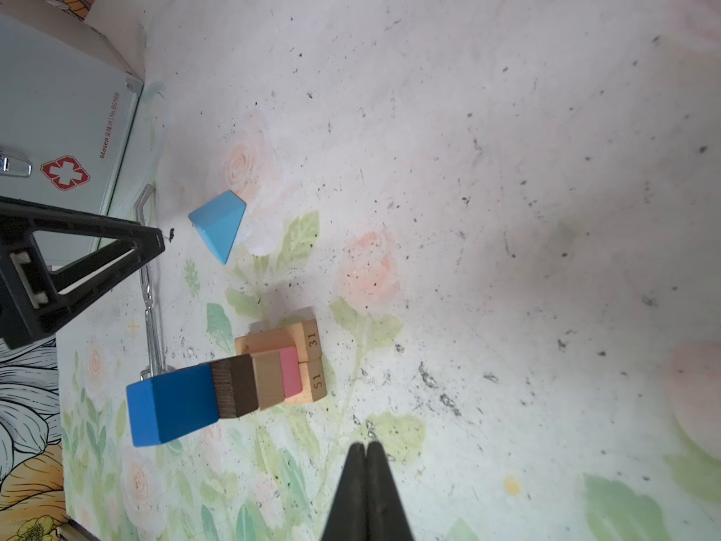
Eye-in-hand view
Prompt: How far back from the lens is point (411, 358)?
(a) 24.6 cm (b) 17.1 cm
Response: (b) 17.1 cm

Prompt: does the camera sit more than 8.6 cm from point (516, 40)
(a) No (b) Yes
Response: (b) Yes

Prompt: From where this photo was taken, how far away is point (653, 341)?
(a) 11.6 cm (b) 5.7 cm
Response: (a) 11.6 cm

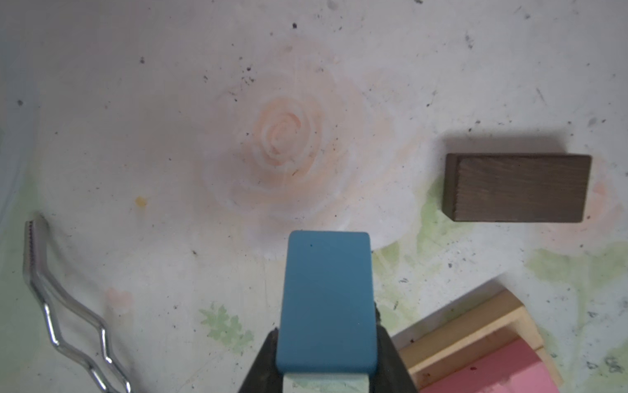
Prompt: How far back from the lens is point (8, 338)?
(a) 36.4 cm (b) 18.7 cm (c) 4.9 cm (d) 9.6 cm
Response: (b) 18.7 cm

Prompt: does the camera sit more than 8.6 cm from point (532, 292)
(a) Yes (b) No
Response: (a) Yes

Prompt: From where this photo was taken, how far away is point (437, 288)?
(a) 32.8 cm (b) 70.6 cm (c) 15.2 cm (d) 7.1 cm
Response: (c) 15.2 cm

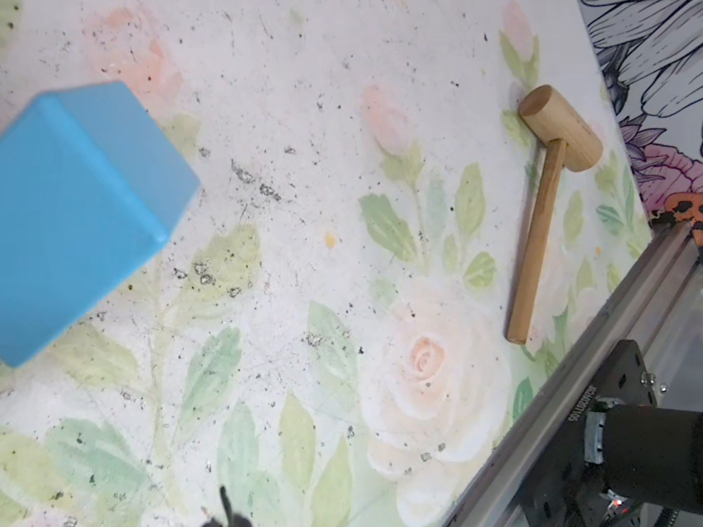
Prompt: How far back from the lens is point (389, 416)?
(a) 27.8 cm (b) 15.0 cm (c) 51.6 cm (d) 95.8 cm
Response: (a) 27.8 cm

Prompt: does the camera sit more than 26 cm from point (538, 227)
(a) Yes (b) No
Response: (a) Yes

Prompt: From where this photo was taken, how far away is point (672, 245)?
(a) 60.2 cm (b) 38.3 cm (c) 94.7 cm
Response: (a) 60.2 cm

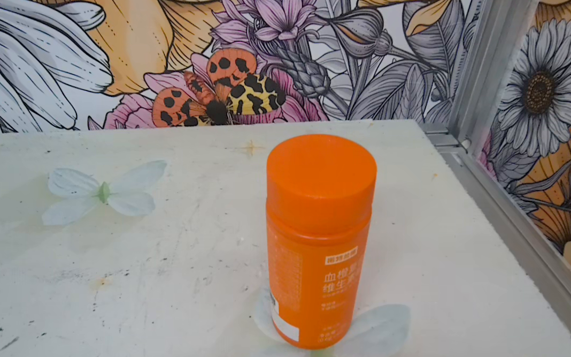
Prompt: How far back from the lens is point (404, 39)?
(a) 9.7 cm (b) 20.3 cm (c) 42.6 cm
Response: (c) 42.6 cm

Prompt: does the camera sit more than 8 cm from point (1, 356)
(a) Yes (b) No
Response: (a) Yes

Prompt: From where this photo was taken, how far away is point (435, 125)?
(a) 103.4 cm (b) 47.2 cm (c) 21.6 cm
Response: (b) 47.2 cm

